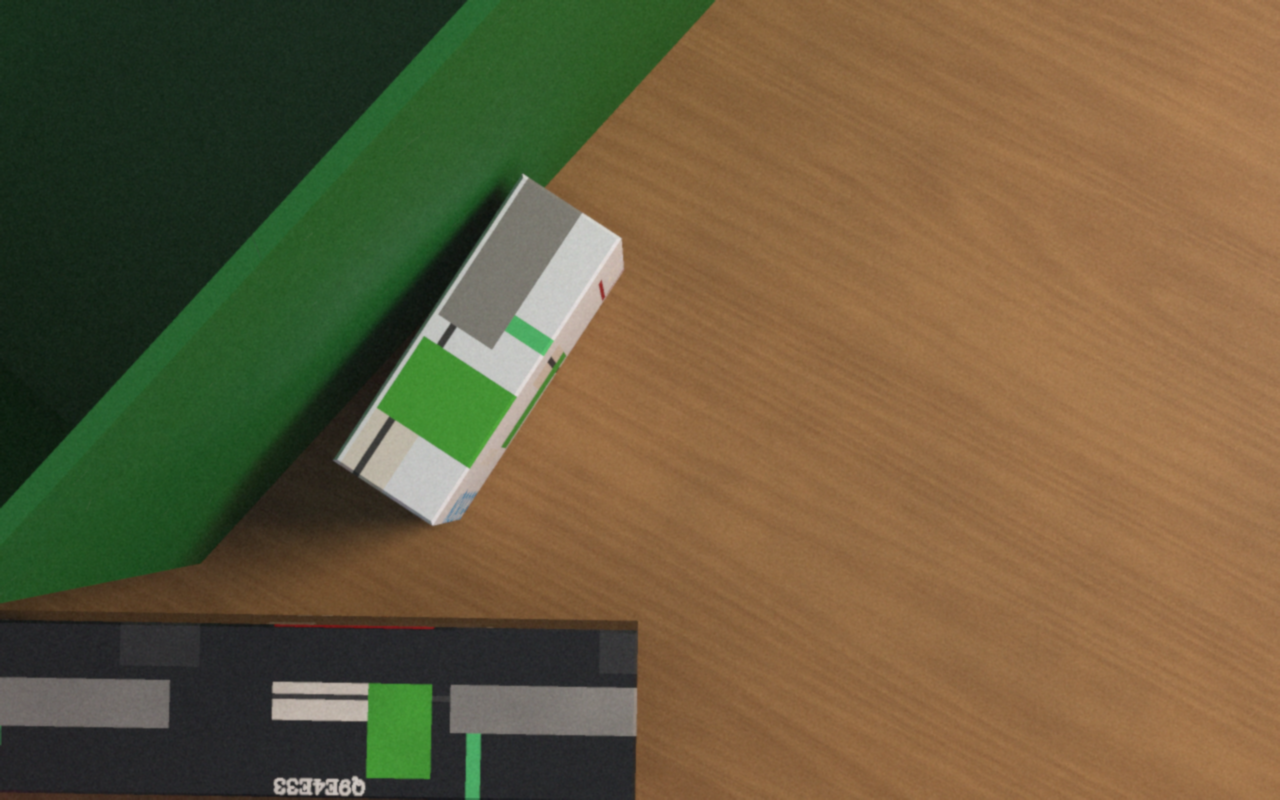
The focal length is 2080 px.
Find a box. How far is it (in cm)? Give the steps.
Location: (484, 354)
Opposite edges: (391, 498), (579, 211)
Span in the image = √((579 − 391)² + (498 − 211)²) = 343 px
Actual span ≈ 8.3 cm
Distance = focal length × actual span ÷ span in the image = 2080 × 8.3 ÷ 343 = 50.3 cm
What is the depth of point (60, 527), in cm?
39.4
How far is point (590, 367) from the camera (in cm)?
58.5
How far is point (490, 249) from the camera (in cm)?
50.7
